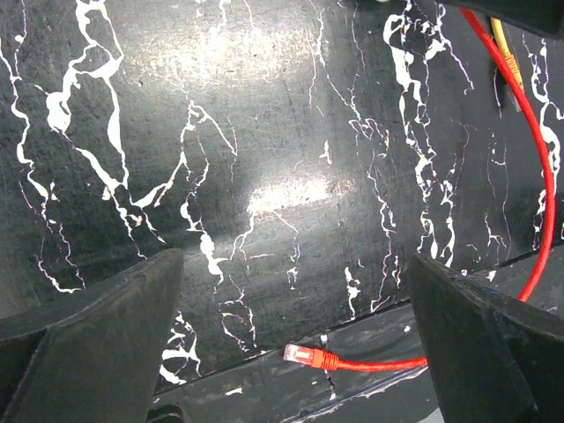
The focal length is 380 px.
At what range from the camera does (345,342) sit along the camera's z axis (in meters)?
0.299

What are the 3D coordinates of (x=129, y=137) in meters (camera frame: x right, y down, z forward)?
(-0.087, -0.042, 0.222)

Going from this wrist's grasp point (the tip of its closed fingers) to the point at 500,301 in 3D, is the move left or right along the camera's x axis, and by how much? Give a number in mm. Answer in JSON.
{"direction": "right", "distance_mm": 49}

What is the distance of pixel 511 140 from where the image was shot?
1.028 feet

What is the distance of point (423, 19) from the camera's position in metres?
0.267

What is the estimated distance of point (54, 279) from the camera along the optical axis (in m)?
0.224

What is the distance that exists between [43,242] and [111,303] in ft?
0.502

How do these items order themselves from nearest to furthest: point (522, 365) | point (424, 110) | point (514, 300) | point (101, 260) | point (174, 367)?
1. point (522, 365)
2. point (514, 300)
3. point (101, 260)
4. point (174, 367)
5. point (424, 110)

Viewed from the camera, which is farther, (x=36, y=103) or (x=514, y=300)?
(x=36, y=103)

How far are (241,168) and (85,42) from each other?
108 millimetres

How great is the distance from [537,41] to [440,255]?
193 millimetres

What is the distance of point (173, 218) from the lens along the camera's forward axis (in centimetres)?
23.8

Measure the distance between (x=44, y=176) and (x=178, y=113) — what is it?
0.080 m

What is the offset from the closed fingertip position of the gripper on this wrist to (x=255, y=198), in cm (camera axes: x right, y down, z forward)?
(-2.2, -2.7, 10.3)

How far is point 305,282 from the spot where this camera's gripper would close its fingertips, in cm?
13.1

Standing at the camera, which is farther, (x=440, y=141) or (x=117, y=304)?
(x=440, y=141)

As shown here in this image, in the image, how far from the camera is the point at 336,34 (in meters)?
0.249

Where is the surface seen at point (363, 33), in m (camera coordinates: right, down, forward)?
(0.055, -0.120, 0.255)

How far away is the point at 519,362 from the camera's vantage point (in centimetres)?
7.2

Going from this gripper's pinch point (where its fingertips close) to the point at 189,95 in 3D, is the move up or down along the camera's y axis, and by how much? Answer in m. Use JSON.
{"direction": "up", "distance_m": 0.088}

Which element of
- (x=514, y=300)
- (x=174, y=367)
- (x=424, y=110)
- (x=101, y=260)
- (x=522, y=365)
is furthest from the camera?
(x=424, y=110)

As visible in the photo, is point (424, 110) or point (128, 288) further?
point (424, 110)

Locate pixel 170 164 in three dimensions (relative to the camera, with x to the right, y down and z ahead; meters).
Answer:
(-0.066, -0.028, 0.232)

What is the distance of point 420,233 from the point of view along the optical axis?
30.0 centimetres

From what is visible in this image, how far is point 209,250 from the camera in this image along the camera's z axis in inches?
9.82

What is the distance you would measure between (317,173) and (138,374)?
0.181 metres

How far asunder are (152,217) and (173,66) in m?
0.089
